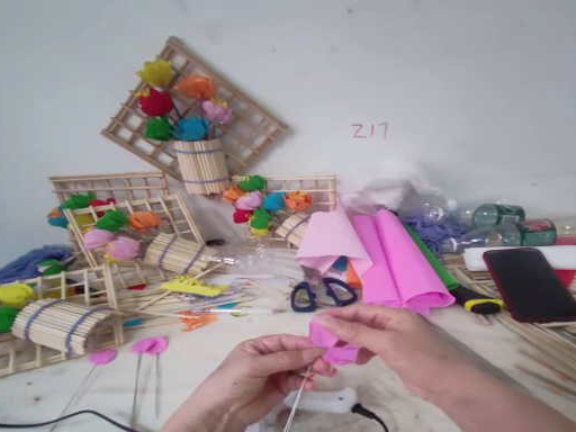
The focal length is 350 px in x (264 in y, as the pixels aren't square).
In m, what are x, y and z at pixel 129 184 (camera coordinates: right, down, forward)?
(-0.285, -0.070, 0.682)

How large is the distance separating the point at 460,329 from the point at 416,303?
0.068 meters

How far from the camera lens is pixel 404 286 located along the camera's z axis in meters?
0.464

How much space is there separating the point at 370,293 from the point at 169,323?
291mm

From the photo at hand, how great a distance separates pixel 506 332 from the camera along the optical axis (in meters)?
0.391

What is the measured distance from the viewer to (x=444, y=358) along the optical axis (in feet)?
0.687

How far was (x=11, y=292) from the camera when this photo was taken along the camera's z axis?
0.484m

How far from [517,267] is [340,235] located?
263 mm

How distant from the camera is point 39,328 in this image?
41.9cm

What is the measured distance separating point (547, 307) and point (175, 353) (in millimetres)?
480

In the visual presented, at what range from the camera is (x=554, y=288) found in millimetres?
438

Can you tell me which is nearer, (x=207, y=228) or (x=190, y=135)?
(x=190, y=135)

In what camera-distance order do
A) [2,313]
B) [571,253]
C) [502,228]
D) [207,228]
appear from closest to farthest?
[2,313]
[571,253]
[502,228]
[207,228]

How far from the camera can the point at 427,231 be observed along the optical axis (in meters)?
0.621

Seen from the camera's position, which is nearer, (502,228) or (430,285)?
(430,285)

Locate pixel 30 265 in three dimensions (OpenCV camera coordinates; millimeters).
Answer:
(-504, 128, 697)

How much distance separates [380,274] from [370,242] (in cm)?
9.1

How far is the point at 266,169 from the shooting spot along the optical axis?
0.691 metres

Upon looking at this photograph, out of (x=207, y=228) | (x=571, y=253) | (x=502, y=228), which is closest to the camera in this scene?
(x=571, y=253)

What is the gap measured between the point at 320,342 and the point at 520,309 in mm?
318

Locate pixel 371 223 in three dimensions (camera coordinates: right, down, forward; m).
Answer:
(0.146, 0.018, 0.620)

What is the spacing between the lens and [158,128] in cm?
60.4
